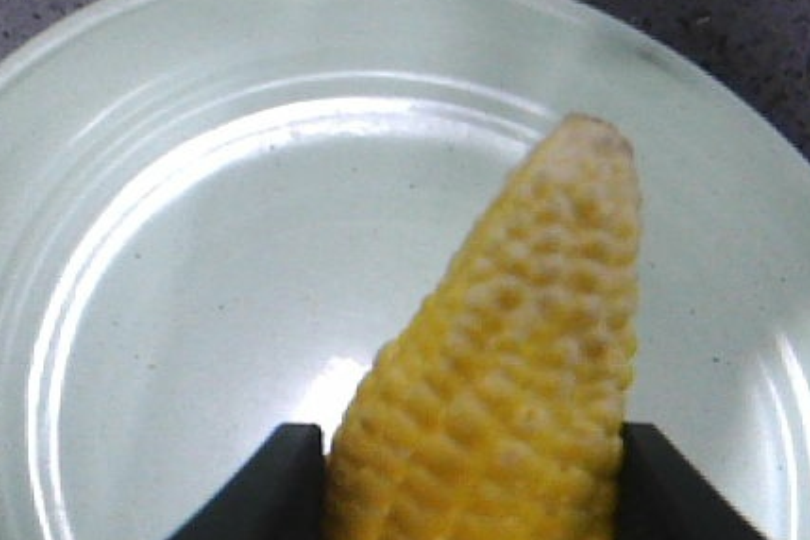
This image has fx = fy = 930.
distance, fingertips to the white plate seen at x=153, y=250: 0.079 m.
